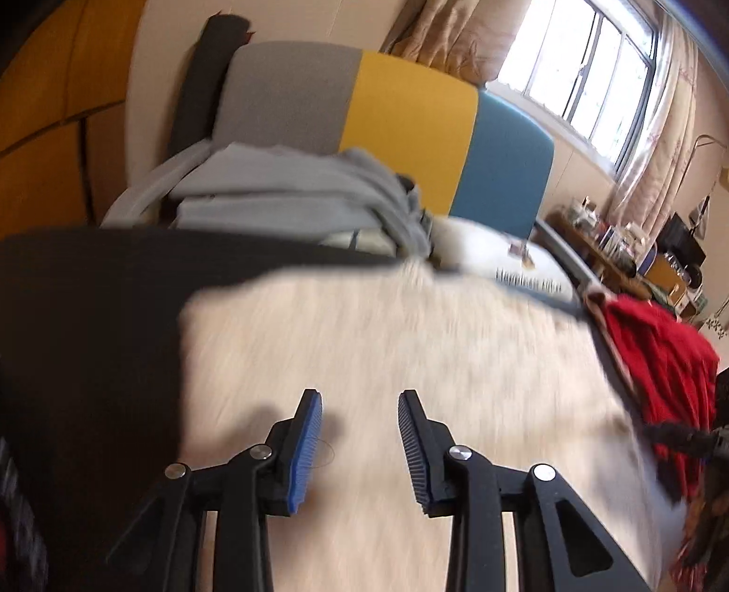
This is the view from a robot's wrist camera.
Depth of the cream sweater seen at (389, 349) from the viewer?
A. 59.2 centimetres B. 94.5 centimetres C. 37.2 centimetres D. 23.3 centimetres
D

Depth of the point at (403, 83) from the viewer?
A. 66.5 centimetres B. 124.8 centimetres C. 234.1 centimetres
A

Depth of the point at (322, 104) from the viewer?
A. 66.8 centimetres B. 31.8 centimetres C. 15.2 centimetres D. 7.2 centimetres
A

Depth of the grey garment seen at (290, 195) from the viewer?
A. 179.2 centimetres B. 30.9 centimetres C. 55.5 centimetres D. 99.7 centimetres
C

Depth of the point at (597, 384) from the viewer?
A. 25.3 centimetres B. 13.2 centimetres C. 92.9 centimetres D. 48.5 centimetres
A

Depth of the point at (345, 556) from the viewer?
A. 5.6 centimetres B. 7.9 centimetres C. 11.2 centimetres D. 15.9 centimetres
C

